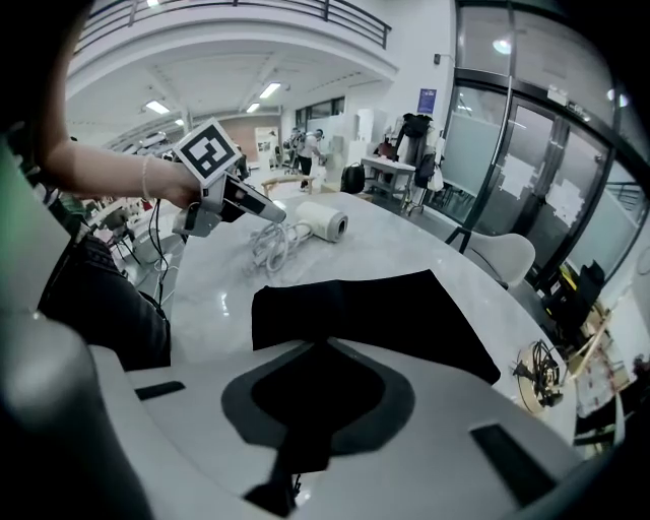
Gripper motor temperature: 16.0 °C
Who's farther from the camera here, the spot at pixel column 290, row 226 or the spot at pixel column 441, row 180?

Of the pair the spot at pixel column 290, row 226 and the spot at pixel column 441, row 180, the one farther out is the spot at pixel column 441, row 180.

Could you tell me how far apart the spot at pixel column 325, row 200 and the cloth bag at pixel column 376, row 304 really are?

The spot at pixel column 325, row 200 and the cloth bag at pixel column 376, row 304 sit about 46.0 cm from each other.

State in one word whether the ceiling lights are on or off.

On

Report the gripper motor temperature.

The gripper motor temperature is 16.0 °C.

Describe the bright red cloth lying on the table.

The cloth is black, not red.

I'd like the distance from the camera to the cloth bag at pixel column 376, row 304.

The range from the camera to the cloth bag at pixel column 376, row 304 is 23.7 cm.

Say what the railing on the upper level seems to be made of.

Dark painted metal.

